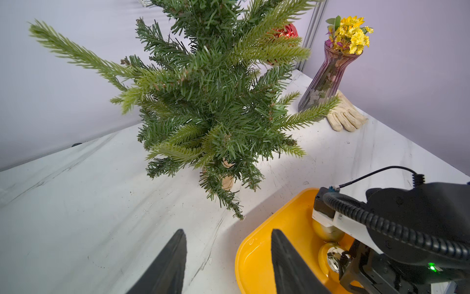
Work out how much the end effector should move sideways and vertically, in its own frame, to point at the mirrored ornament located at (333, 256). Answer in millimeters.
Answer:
right by 183 millimeters, then down by 214 millimeters
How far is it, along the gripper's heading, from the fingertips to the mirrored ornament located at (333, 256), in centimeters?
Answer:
11.6 centimeters
